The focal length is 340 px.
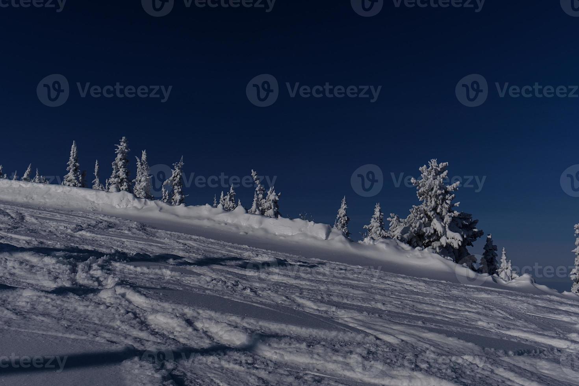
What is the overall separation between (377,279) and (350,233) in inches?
1470

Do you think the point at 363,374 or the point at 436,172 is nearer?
the point at 363,374

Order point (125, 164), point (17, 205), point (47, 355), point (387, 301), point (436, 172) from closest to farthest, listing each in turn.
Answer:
point (47, 355)
point (387, 301)
point (17, 205)
point (436, 172)
point (125, 164)

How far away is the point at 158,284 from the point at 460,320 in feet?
15.6

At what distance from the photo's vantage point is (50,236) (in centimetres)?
757

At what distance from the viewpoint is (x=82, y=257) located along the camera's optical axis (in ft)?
19.5

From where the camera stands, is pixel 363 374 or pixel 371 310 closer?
pixel 363 374

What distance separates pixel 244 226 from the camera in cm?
1299

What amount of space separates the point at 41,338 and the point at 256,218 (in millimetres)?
10305

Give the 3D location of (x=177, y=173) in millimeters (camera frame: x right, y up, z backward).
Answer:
(-15242, 2715, -46656)

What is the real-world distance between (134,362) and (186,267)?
370cm

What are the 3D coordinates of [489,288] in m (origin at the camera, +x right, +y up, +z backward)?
(5.18, -2.49, -8.86)

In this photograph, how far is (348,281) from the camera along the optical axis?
738 cm

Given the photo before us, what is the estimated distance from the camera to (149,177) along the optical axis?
163 ft

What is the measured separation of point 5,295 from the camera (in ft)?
12.8

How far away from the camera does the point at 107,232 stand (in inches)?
359

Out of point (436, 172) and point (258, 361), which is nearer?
point (258, 361)

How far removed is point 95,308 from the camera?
3902 millimetres

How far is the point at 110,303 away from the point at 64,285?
911mm

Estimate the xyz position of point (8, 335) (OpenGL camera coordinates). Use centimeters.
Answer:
(-252, -128, -307)

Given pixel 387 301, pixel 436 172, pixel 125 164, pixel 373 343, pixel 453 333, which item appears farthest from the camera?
pixel 125 164

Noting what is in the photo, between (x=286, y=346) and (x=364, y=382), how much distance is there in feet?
2.86

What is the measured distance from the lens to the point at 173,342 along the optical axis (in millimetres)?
3389
